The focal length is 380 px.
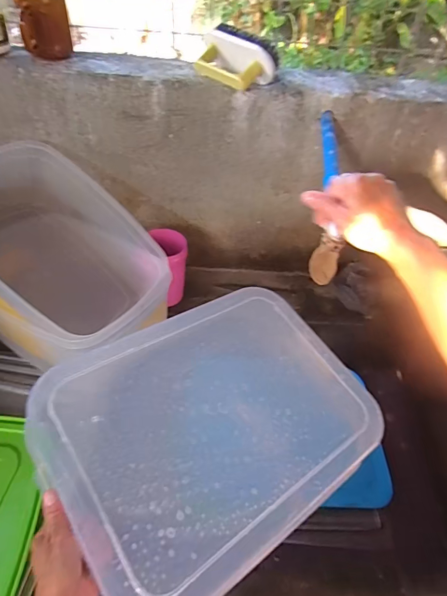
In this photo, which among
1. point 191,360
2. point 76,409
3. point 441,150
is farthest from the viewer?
point 441,150

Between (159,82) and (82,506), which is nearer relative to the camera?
(82,506)

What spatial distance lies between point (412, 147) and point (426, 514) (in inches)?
26.48

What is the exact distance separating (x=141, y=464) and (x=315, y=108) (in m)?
0.56

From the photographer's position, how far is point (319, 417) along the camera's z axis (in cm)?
47.4

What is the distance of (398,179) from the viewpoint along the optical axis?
27.43 inches

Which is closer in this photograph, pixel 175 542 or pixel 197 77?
pixel 175 542

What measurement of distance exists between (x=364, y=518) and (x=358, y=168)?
619 millimetres

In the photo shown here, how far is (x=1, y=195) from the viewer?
2.144 ft

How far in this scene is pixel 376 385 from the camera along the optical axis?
85.0 centimetres

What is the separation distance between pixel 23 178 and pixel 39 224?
0.292 feet

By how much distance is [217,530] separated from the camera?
371mm

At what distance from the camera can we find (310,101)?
59.8 centimetres

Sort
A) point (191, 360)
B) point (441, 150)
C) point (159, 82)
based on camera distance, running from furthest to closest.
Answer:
1. point (441, 150)
2. point (159, 82)
3. point (191, 360)

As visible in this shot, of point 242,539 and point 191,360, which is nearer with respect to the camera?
point 242,539

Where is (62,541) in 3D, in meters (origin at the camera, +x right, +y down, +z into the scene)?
(-0.154, 0.233, 0.369)

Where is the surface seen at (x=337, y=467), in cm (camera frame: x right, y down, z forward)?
(13.0, 19.4, 44.0)

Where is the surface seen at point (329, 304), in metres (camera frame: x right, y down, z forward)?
(0.227, 0.013, 0.823)

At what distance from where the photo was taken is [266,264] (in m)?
0.86

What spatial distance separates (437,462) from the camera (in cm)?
75.6

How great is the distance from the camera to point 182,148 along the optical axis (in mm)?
661

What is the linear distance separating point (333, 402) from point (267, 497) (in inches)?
5.91

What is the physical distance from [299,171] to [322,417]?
43.5 centimetres
